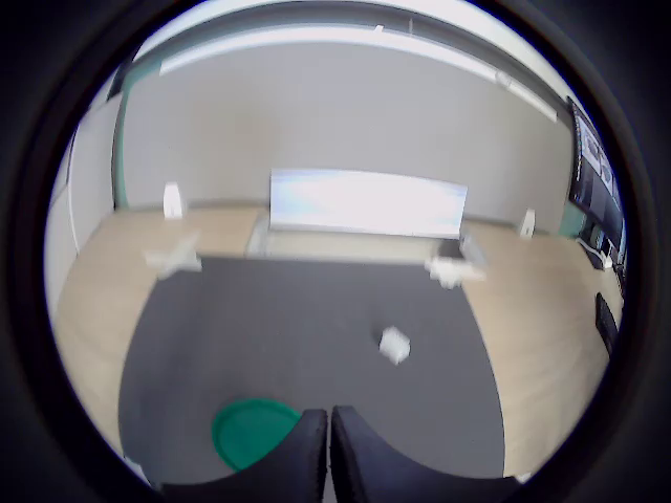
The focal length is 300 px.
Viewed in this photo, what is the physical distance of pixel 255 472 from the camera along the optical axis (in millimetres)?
37

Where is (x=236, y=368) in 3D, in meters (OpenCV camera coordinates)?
(-0.091, 0.097, 0.233)

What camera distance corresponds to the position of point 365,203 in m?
0.44

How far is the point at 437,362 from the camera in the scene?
25.6cm

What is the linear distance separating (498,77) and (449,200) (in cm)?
27.5

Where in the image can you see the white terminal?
(393,344)

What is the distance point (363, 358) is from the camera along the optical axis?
0.843ft

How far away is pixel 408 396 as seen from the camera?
225 mm

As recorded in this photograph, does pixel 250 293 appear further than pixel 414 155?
No

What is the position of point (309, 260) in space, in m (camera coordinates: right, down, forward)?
(-0.035, 0.001, 0.367)

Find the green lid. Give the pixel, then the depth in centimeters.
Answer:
[255,433], 18.1 centimeters

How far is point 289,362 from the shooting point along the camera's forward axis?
0.25 m

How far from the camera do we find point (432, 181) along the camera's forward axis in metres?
0.43

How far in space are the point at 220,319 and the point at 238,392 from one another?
9.0 centimetres

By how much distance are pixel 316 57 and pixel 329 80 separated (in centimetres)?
4.8

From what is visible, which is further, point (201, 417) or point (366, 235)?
point (366, 235)

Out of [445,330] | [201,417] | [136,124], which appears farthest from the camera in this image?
[136,124]

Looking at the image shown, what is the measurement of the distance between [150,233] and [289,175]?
26.0 centimetres

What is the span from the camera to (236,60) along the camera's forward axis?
0.29 metres
